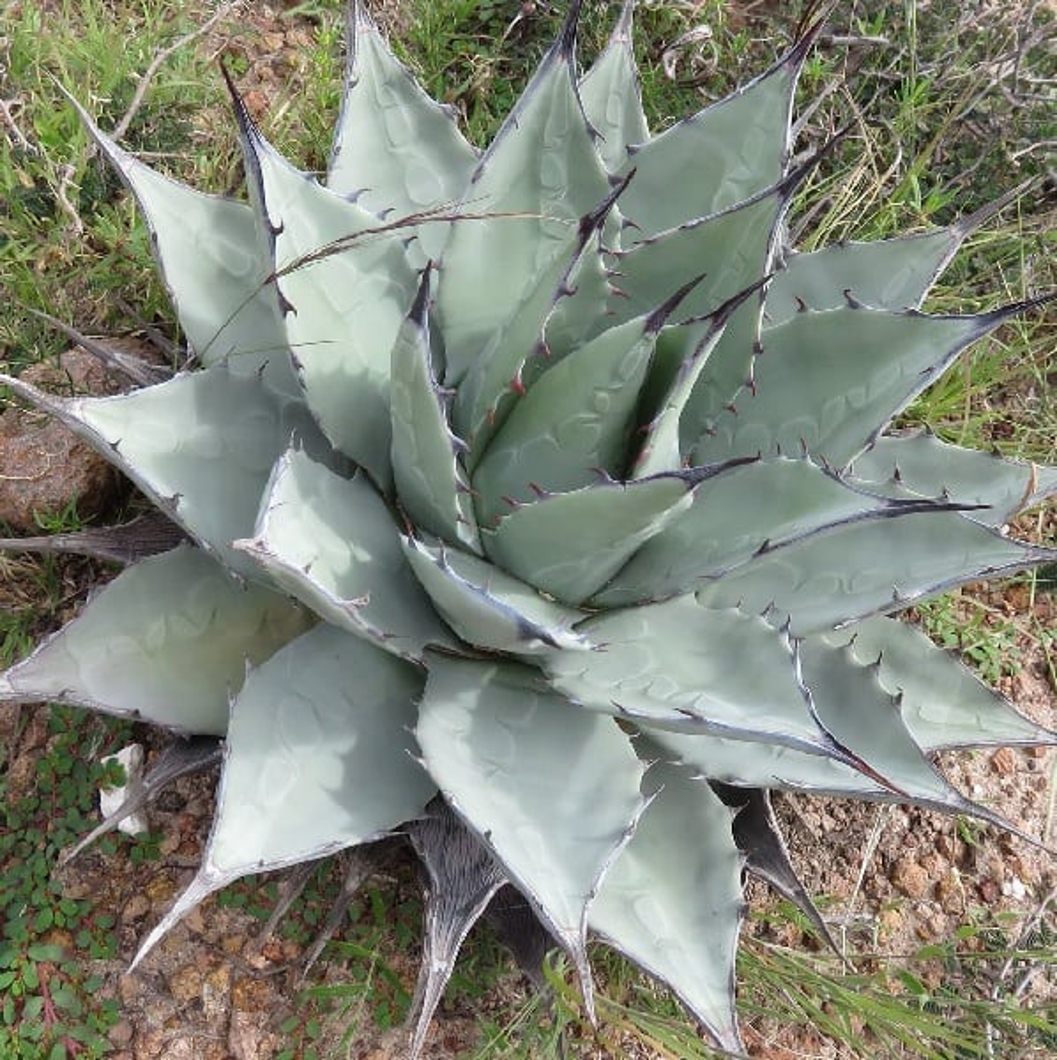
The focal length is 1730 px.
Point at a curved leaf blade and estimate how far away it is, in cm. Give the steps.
Location: (532, 785)
Opposite edges: (448, 658), (589, 1007)
Apparent size = √((589 - 448)² + (1007 - 658)²) = 376 px
Actual size ≈ 19.1 cm
Distance from the camera = focal length · actual size / apparent size = 1730 · 19.1 / 376 = 87.9 cm
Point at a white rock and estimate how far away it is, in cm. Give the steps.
Location: (119, 794)
Opposite edges: (124, 831), (129, 744)
Apparent size = √((129 - 124)² + (831 - 744)²) = 87 px
Actual size ≈ 5.3 cm
Distance from the camera = focal length · actual size / apparent size = 1730 · 5.3 / 87 = 105.4 cm
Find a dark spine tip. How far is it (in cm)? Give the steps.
Location: (603, 209)
Opposite edges: (580, 239), (633, 170)
Apparent size = √((633 - 580)² + (239 - 170)²) = 87 px
Actual size ≈ 4.0 cm
Distance from the camera = focal length · actual size / apparent size = 1730 · 4.0 / 87 = 79.5 cm
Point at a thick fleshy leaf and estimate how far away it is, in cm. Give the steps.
Location: (334, 299)
Opposite edges: (235, 98), (387, 486)
Apparent size = √((387 - 235)² + (486 - 98)²) = 417 px
Actual size ≈ 22.1 cm
Distance from the camera = focal length · actual size / apparent size = 1730 · 22.1 / 417 = 91.7 cm
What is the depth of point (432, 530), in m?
0.921
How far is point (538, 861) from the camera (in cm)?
83.0
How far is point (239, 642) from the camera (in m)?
0.957
